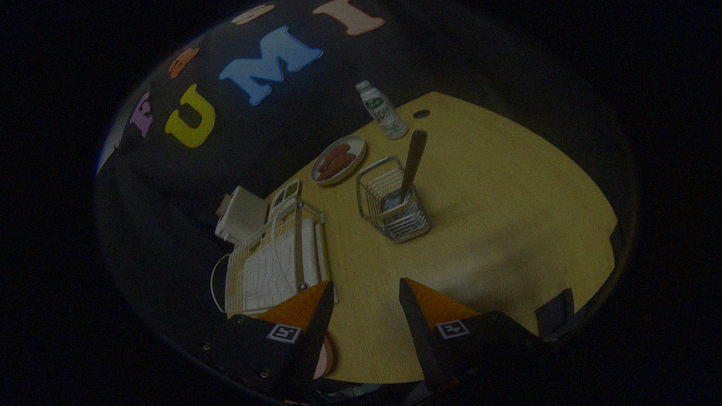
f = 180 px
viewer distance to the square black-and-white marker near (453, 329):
6.1 cm
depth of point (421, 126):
41.9 cm
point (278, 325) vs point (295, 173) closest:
point (278, 325)
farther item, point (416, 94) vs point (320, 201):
point (416, 94)
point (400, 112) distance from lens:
52.9 cm
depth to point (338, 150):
54.2 cm
